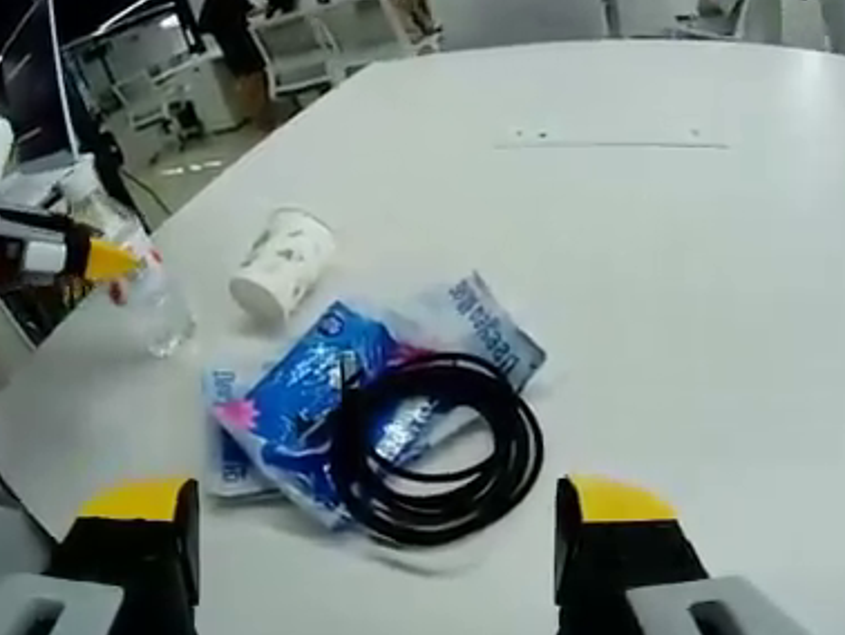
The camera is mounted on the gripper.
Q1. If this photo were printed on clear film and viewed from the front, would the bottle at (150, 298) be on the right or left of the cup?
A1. left

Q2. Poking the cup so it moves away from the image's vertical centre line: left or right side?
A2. right

